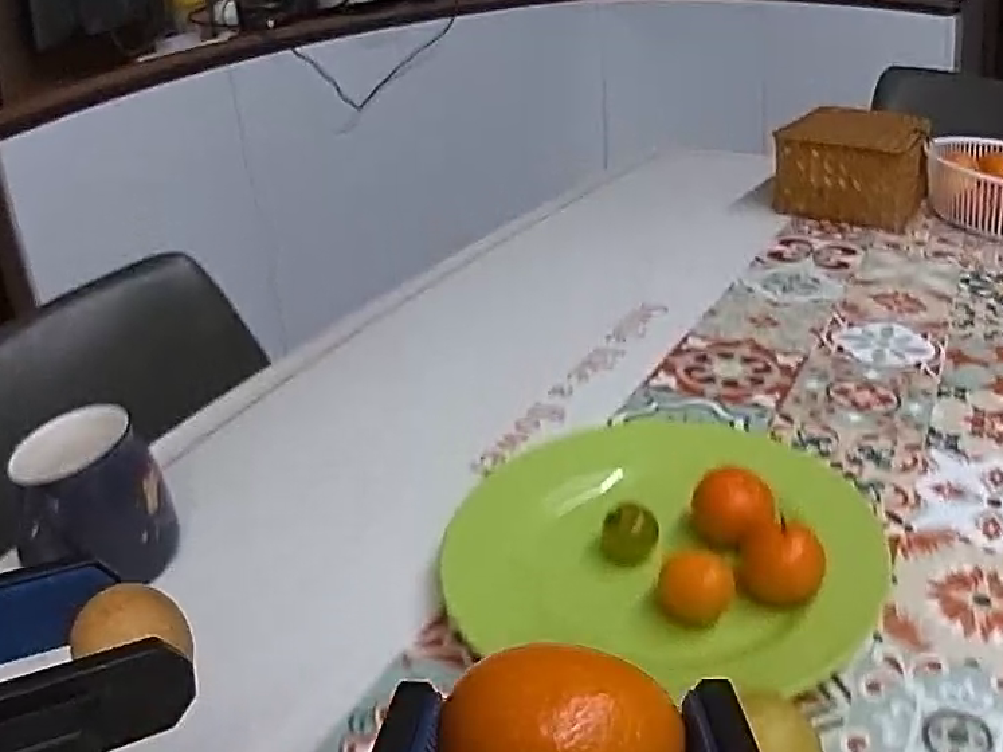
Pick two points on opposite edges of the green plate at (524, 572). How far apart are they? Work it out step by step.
True size ≈ 21.9 cm
Edge pixels: (457, 512), (885, 597)
Apparent size = √((885 − 457)² + (597 − 512)²) = 436 px
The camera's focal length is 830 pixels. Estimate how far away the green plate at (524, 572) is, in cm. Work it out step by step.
Depth = focal length × true size ÷ apparent size = 830 × 21.9 ÷ 436 = 41.7 cm
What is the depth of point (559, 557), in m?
0.422
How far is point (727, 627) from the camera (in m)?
0.373
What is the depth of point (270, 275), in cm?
123.2
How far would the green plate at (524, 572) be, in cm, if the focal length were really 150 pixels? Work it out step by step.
Depth = focal length × true size ÷ apparent size = 150 × 21.9 ÷ 436 = 7.5 cm
